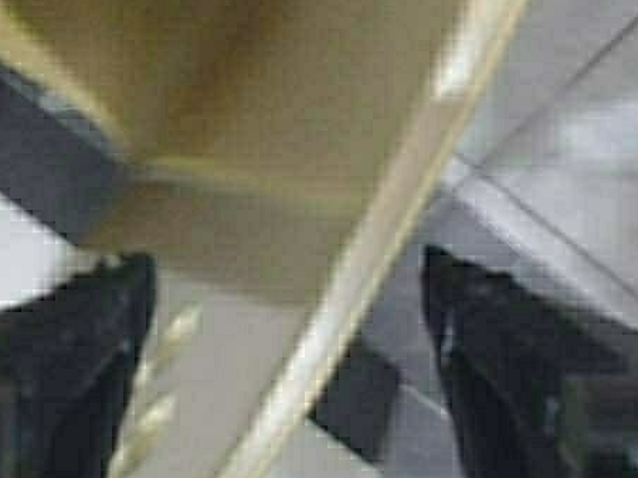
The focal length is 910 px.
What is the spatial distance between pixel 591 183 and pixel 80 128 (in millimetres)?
602

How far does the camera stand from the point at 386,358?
1202 mm

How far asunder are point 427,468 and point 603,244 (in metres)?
0.449

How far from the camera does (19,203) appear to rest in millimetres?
1002

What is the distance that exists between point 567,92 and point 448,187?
0.565 ft

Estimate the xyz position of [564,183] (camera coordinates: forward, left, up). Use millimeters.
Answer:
(997, -267, 60)

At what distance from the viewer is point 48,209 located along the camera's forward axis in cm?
101.8

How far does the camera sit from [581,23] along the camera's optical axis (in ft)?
2.928

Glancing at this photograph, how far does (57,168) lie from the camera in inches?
41.74

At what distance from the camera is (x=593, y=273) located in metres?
1.052

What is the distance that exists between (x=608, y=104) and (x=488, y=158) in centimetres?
14.0

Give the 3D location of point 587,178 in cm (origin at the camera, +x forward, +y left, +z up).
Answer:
(98.6, -28.9, 6.6)

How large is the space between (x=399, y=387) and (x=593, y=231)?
1.156 feet

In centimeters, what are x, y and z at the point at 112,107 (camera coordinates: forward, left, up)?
(57.6, 12.9, 8.3)

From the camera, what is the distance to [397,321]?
116.4cm

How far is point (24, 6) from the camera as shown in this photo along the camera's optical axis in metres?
0.557

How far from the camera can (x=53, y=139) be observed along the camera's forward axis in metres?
1.083

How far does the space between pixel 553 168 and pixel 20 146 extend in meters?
0.595
